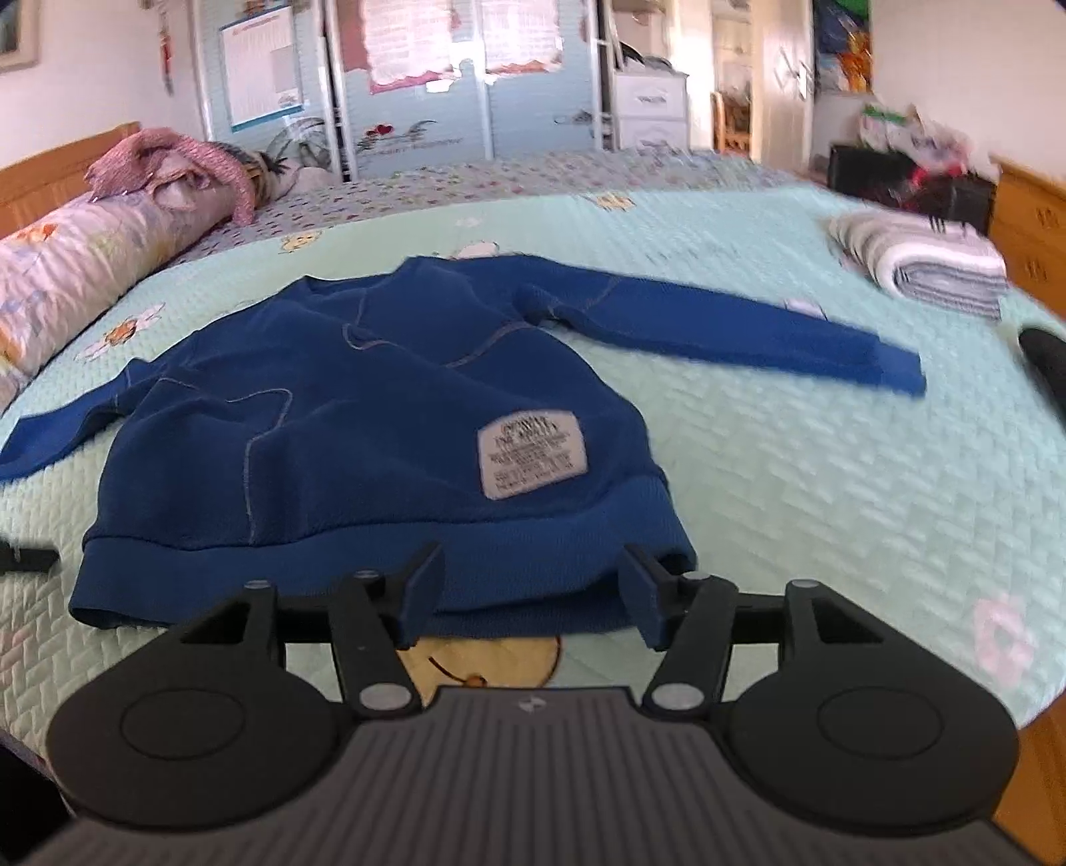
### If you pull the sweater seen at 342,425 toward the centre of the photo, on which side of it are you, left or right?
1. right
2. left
1

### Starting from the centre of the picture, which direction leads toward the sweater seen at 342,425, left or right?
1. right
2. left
2

